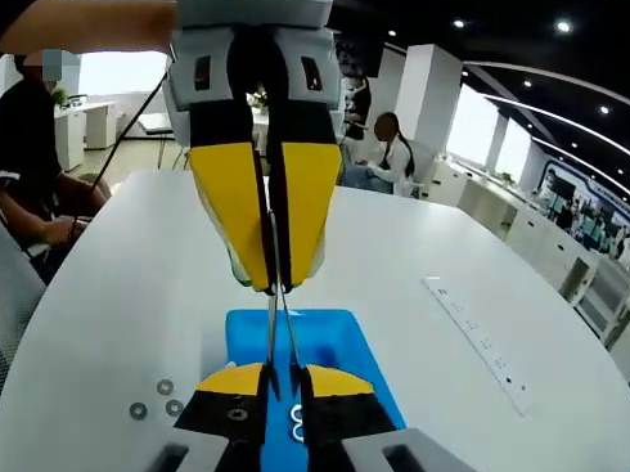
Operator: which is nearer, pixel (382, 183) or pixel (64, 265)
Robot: pixel (64, 265)
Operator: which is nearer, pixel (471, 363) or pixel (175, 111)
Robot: pixel (175, 111)
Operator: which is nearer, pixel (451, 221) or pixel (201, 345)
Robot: pixel (201, 345)
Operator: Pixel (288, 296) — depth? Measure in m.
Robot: 0.337
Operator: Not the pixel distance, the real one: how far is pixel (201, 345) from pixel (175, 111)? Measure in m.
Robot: 0.224
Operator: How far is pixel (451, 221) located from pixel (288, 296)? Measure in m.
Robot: 0.710
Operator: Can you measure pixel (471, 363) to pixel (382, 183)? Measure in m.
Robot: 2.019
